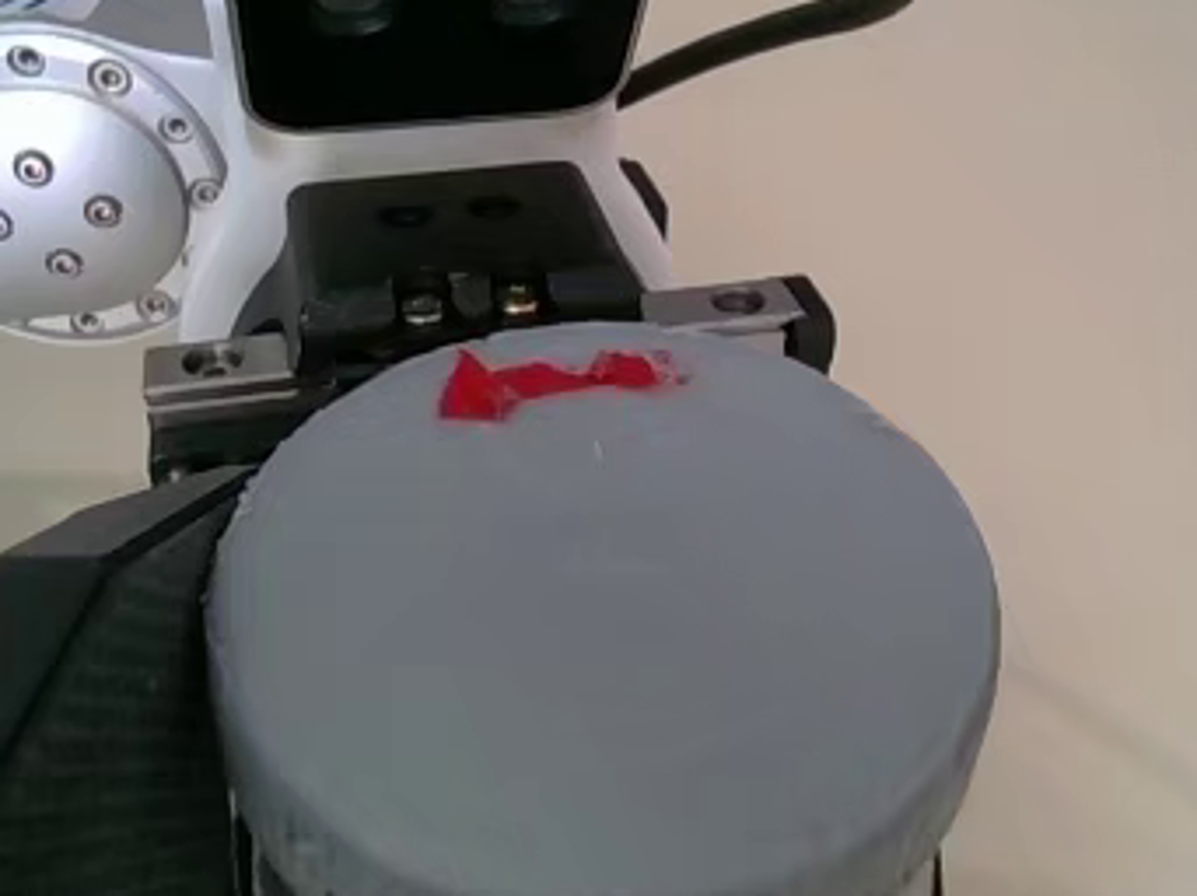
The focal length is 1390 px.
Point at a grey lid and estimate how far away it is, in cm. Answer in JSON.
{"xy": [607, 680], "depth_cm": 7.9}
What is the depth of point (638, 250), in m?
0.175
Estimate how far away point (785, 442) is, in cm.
9.5
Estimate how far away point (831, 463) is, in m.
0.094
